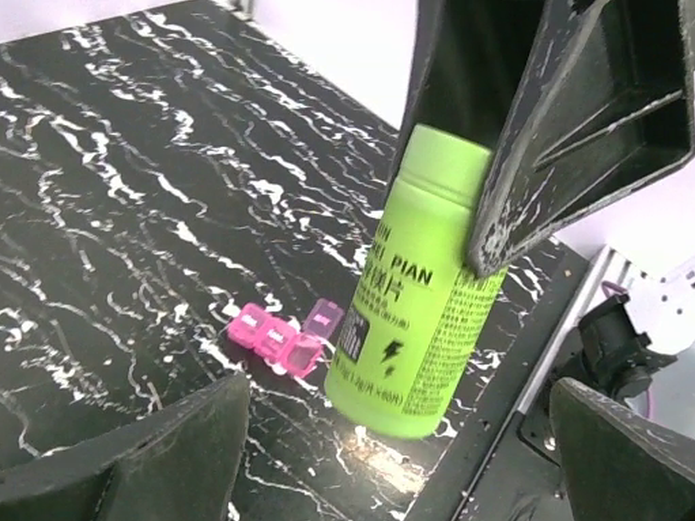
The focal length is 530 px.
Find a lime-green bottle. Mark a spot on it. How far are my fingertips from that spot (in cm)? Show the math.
Where the fingertips would meet: at (397, 389), depth ≈ 14.9 cm
Lime-green bottle: at (419, 309), depth ≈ 18.2 cm
Ahead = object depth - fingertip depth = 18.2 - 14.9 = 3.3 cm
Right of the fingertips ≈ 0.7 cm
Down from the fingertips ≈ -2.3 cm
Straight-line distance = sqrt(ahead^2 + right^2 + down^2) = sqrt(3.3^2 + 0.7^2 + (-2.3)^2) = 4.1 cm
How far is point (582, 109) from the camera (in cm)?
16.6
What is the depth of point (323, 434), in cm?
49.1
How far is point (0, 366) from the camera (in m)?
0.425
